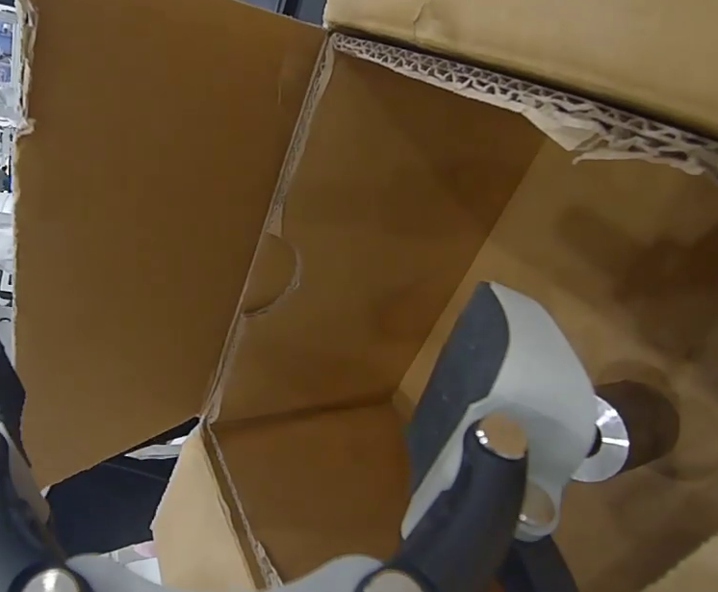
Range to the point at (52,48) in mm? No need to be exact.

117 mm, roughly.

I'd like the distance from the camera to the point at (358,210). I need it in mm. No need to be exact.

230 mm.

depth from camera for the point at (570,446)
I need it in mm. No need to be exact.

The camera is 88 mm from the point at (570,446).

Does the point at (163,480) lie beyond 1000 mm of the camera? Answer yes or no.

no

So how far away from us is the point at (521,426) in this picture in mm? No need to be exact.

I'd say 82 mm.

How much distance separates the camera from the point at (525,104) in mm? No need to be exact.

Estimated at 123 mm.

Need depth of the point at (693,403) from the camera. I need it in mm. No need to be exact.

About 237 mm from the camera.

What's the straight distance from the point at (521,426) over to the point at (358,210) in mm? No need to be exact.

About 162 mm apart.

